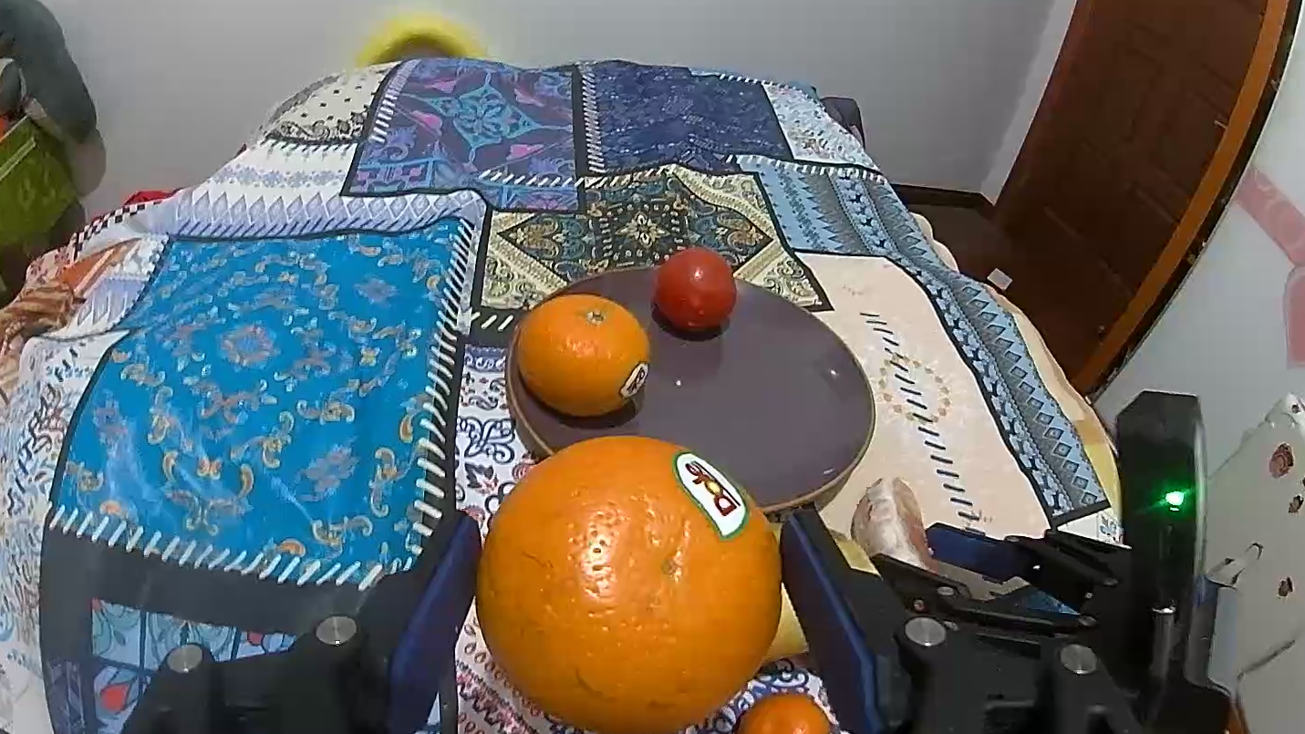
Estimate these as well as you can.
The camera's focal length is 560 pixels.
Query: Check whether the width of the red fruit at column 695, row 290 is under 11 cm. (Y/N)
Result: Y
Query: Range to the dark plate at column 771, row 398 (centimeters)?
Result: approx. 30.0 cm
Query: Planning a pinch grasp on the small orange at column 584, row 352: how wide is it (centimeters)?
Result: approx. 6.2 cm
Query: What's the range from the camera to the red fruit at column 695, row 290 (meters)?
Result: approx. 0.315 m
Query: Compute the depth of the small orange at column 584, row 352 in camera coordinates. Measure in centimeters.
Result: approx. 24.9 cm
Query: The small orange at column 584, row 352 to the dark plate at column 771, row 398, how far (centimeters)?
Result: approx. 11.2 cm
